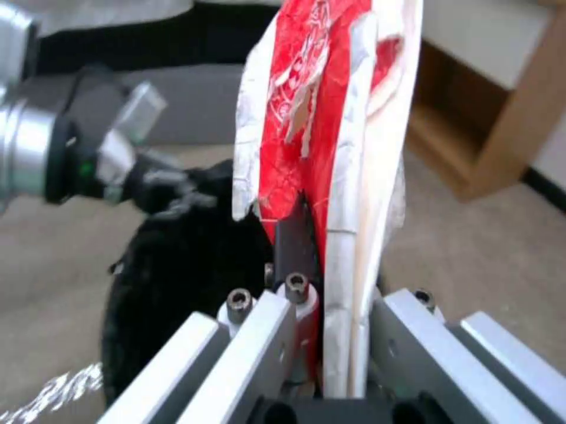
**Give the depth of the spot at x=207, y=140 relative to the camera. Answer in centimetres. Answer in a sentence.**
Seen from the camera, the spot at x=207, y=140 lies at a depth of 90.8 cm.

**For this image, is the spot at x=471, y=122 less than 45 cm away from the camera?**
no

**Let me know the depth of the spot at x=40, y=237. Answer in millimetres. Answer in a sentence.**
Relative to the camera, the spot at x=40, y=237 sits at a depth of 644 mm.

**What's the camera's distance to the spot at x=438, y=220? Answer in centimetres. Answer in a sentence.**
The camera sees the spot at x=438, y=220 at a depth of 83.6 cm.

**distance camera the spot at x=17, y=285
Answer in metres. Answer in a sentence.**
The estimated depth of the spot at x=17, y=285 from the camera is 0.569 m.

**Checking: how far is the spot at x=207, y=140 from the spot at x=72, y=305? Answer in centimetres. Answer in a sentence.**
The real-world distance between the spot at x=207, y=140 and the spot at x=72, y=305 is approximately 49.7 cm.

